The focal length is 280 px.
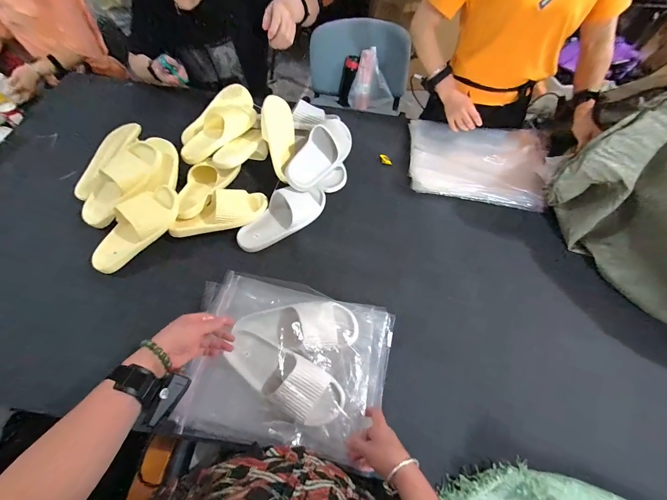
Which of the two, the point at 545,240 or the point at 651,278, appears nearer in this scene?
the point at 651,278

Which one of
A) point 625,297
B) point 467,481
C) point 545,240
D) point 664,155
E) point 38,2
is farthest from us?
point 38,2

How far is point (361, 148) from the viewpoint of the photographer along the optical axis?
2.831 feet

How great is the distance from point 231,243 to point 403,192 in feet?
1.699

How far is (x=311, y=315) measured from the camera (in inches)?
23.06

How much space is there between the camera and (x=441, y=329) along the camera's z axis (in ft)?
2.958

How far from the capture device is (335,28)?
127.1 cm

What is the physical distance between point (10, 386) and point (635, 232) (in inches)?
62.99

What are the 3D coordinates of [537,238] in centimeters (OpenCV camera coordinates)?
(57.6, -3.2, 80.5)

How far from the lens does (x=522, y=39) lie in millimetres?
708

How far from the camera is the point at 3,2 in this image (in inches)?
42.55

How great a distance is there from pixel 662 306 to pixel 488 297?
342 mm

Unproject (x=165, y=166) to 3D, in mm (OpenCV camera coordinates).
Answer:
(-437, -217, 742)

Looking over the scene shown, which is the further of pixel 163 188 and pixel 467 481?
pixel 163 188

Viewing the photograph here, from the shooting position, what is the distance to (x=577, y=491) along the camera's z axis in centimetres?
49.7

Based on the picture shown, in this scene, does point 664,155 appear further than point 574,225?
No

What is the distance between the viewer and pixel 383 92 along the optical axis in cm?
137.3

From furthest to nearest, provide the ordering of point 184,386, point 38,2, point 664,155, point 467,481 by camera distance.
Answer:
point 38,2, point 664,155, point 467,481, point 184,386

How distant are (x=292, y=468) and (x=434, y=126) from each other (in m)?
0.951

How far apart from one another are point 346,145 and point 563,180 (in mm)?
543

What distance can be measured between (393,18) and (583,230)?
1.949 metres

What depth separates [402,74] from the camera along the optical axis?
4.520ft

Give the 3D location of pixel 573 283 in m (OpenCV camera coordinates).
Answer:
(0.642, 0.089, 0.762)
